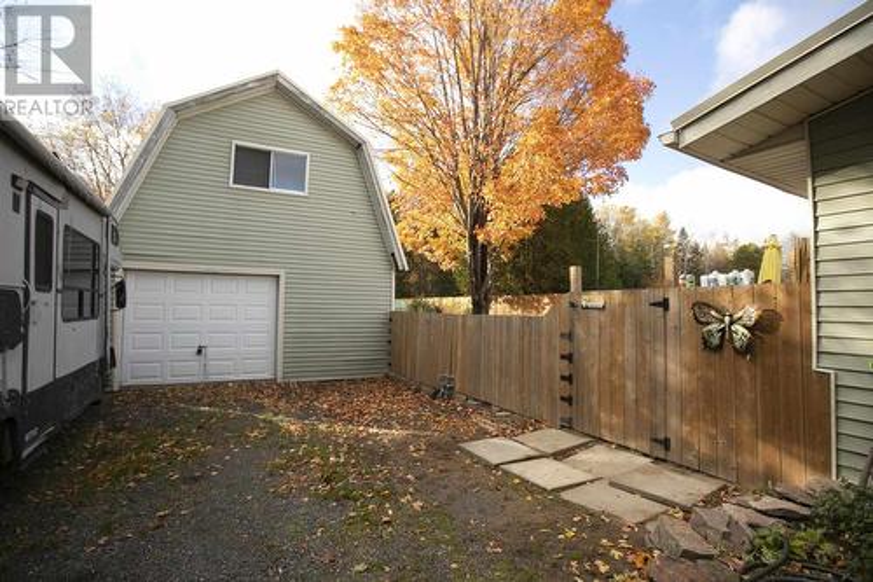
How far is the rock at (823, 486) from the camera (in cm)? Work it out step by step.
Endpoints: (807, 493), (836, 479)
Actual span: about 24.3 cm
Span in pixels = sqrt((836 - 807)^2 + (493 - 479)^2) = 32 px
Focal length: about 480 px
Distance from the camera = focal length * actual span / span in pixels = 480 * 24.3 / 32 = 364.5 cm
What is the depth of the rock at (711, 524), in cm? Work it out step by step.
Endpoints: (689, 521), (728, 521)
Actual span: about 27.6 cm
Span in pixels = 728 - 689 = 39 px
Distance from the camera = focal length * actual span / span in pixels = 480 * 27.6 / 39 = 339.7 cm
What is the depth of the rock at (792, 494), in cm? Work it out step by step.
Endpoints: (775, 487), (814, 501)
Actual span: about 31.2 cm
Span in pixels = sqrt((814 - 775)^2 + (501 - 487)^2) = 41 px
Distance from the camera = focal length * actual span / span in pixels = 480 * 31.2 / 41 = 365.3 cm
